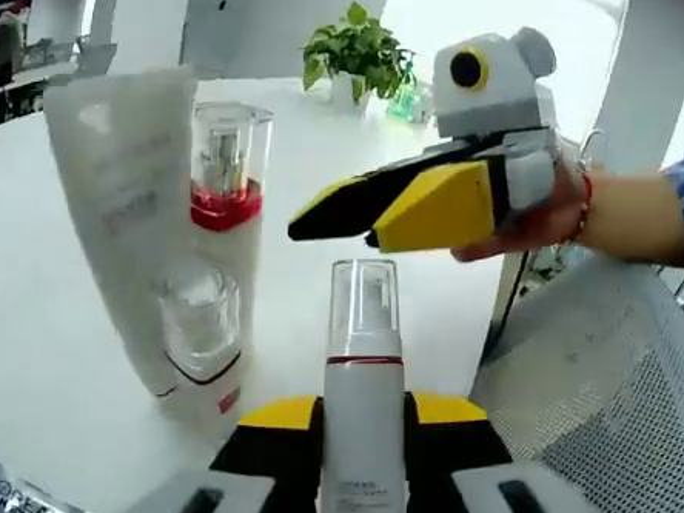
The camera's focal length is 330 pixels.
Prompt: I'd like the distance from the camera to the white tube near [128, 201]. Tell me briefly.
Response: Looks like 3.6 inches.

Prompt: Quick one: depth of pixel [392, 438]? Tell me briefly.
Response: The depth is 3.7 inches.

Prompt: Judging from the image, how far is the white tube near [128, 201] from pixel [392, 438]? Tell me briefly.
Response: approx 4.6 inches

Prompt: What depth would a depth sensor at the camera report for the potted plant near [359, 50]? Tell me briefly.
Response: 34.1 inches, roughly.

